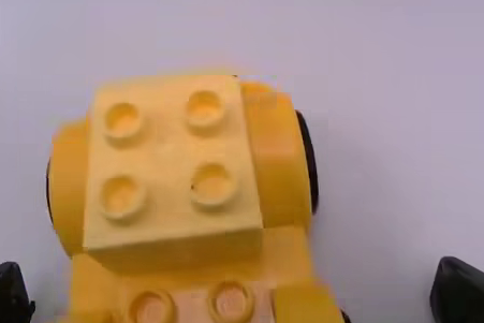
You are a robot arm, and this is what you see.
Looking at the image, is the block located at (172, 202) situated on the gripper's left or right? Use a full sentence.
To center on the block located at (172, 202), the arm must translate left.
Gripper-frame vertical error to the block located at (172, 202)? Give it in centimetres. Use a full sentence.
The gripper's vertical error to the block located at (172, 202), expressed in its own frame, is 2.9 cm up.
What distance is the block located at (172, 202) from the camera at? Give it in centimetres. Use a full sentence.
From the lens, the block located at (172, 202) is about 7.5 cm away.
